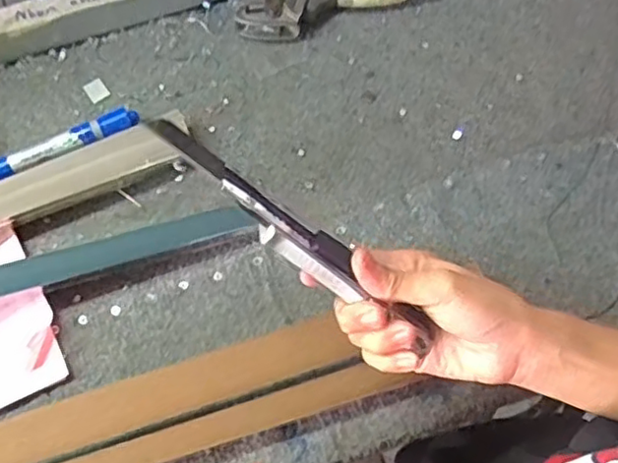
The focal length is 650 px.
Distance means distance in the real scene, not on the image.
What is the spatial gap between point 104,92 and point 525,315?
390 millimetres

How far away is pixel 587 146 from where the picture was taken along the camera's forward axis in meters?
0.530

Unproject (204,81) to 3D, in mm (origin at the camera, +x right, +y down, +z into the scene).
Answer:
(-90, -127, 564)

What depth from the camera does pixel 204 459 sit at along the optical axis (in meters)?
0.418

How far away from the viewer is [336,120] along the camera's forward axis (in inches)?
21.47

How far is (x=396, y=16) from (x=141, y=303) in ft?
1.093

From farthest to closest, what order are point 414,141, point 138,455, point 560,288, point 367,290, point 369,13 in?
point 369,13 → point 414,141 → point 560,288 → point 138,455 → point 367,290

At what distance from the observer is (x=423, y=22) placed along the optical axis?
1.925 ft

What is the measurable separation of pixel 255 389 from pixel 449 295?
15.9 cm

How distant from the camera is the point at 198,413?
1.388 feet

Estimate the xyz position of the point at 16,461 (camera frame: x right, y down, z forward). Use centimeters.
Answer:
(-18.8, 14.8, 40.1)

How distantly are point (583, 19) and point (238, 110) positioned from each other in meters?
0.317

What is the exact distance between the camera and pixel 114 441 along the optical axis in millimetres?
406

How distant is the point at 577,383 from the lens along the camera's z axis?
0.363 m

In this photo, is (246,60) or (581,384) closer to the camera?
(581,384)

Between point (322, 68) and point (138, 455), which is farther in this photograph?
point (322, 68)

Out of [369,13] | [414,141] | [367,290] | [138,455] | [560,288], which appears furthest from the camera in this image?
[369,13]

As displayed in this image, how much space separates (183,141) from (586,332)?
240mm

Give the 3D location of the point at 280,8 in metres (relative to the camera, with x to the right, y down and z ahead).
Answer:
(-0.024, -0.188, 0.569)

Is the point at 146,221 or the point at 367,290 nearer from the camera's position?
the point at 367,290

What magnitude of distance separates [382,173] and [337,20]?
158 millimetres

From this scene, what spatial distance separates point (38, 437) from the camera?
40.4cm

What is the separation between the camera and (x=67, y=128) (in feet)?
1.740
